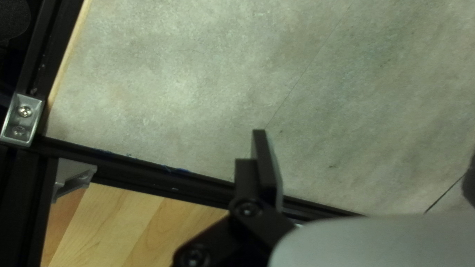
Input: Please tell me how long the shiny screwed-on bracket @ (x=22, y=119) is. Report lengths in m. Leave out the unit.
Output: 0.034
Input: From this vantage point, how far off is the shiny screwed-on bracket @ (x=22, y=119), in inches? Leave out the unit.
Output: 9.8
